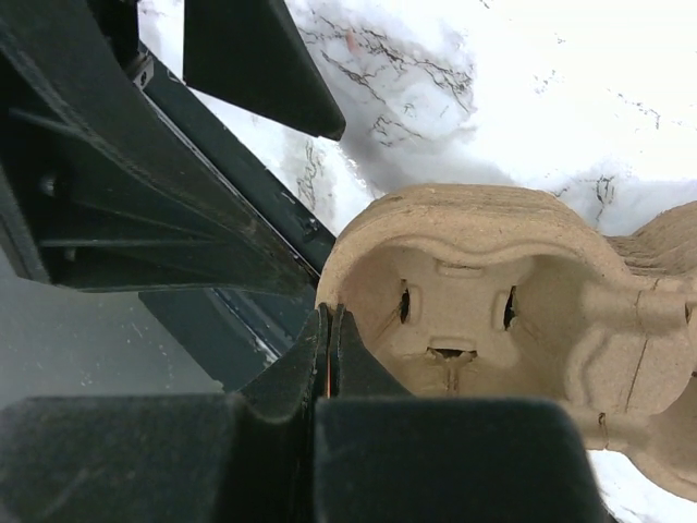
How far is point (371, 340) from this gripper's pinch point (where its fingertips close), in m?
0.037

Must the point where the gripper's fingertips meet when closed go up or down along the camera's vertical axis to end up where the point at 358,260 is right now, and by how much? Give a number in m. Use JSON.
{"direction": "up", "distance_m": 0.021}

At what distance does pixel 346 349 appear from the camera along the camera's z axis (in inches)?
4.11

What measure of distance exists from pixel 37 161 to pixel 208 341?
24.7cm

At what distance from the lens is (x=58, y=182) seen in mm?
109

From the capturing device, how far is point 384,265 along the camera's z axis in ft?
0.577

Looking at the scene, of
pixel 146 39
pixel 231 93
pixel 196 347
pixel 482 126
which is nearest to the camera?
pixel 231 93

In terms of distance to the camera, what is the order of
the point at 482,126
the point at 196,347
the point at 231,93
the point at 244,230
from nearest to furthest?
the point at 244,230 < the point at 231,93 < the point at 482,126 < the point at 196,347

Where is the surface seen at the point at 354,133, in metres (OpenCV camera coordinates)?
(0.002, -0.076, 0.250)

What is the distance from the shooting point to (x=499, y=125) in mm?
221

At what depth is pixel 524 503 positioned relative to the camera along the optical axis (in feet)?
0.096

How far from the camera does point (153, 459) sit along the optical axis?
0.031m

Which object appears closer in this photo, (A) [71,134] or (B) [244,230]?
(A) [71,134]

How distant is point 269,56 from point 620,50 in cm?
16.0

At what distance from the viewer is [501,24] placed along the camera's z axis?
0.209m

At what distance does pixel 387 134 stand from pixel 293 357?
6.92 inches

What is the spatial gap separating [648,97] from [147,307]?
355 millimetres

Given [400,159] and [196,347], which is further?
[196,347]

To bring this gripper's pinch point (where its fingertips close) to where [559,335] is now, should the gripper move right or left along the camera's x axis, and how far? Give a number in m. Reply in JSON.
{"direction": "right", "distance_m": 0.082}

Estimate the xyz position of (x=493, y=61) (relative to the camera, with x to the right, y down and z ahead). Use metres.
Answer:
(0.072, -0.102, 0.215)

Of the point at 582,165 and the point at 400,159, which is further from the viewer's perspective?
the point at 400,159

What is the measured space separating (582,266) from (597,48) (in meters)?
0.127

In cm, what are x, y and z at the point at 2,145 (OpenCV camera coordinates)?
(-7.2, -2.4, 8.7)

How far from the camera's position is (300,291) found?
5.93 inches

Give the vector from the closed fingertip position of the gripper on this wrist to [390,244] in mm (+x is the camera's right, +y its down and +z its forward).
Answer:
(19, -26, -10)

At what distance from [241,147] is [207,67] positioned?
0.332 ft

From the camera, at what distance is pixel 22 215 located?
0.102 meters
